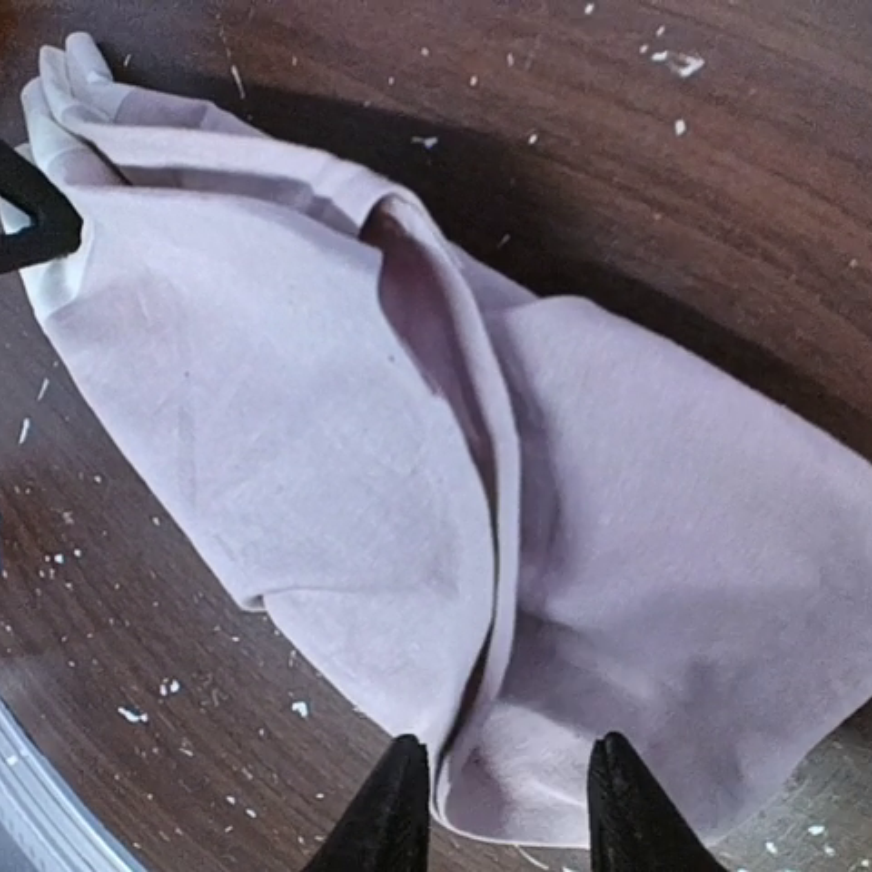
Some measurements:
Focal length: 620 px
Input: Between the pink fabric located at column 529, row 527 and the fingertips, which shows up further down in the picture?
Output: The fingertips
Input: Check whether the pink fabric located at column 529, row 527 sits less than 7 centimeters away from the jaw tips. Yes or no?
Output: Yes
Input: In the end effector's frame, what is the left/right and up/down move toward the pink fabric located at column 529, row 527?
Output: Right 0.3 centimeters, up 3.5 centimeters
